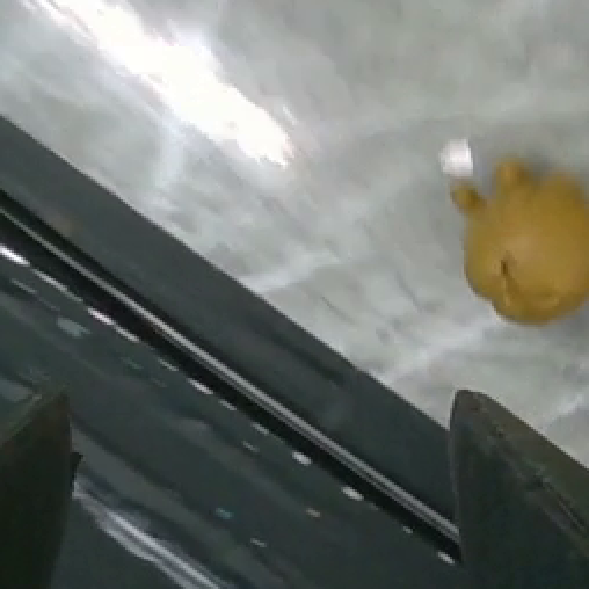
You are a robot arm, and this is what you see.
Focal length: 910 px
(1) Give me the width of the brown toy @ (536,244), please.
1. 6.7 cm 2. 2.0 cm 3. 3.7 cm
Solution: 3.
